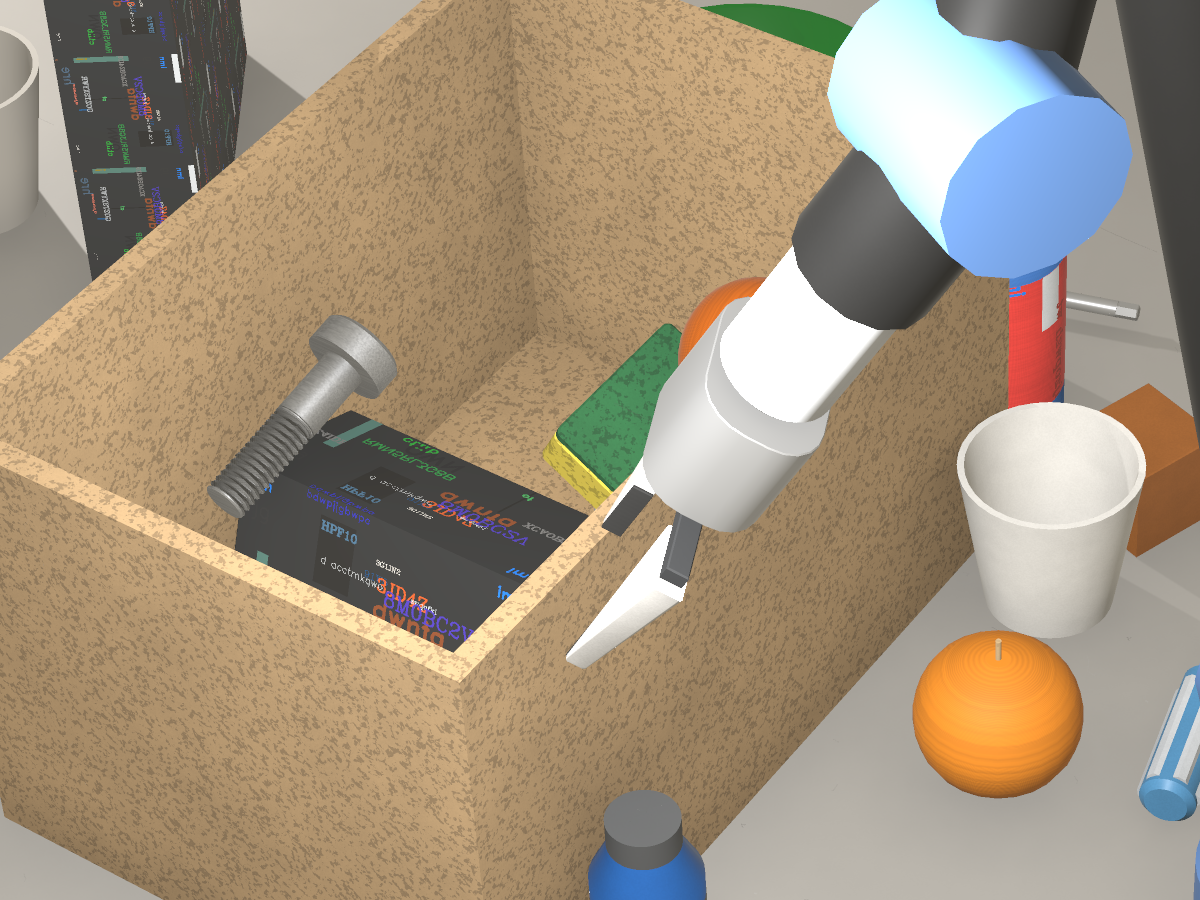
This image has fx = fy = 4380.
The bolt at <306, 409> is at a depth of 1.83 metres.
From where the picture was taken, the cup at <1050, 513> is about 1.91 metres away.
The camera sees the point at <163, 422> at a depth of 1.81 metres.
With the point at <632, 615> set to zero depth, the point at <464, 218> sits at 0.57 metres.
The depth of the point at <38, 632> is 1.73 metres.
The straight-line distance between the bolt at <306, 409> and the point at <972, 302> is 0.28 metres.
